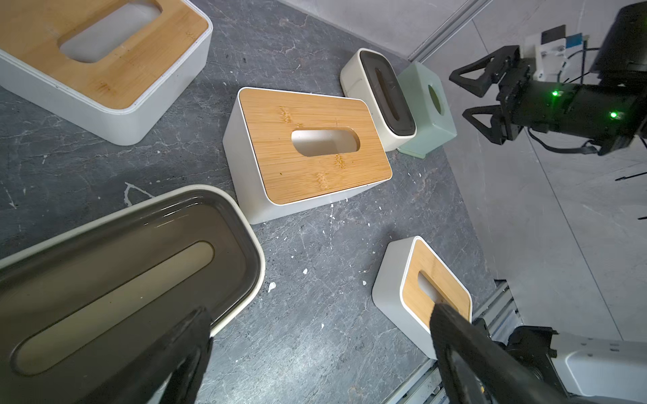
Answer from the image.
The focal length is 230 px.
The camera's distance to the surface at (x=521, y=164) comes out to 61.4 cm.
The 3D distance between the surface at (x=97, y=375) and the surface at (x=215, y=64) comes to 35.4 cm.
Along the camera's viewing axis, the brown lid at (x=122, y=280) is 16.9 cm out.
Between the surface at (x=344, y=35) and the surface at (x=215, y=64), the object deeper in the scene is the surface at (x=344, y=35).
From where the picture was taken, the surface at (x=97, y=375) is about 14.6 cm away.
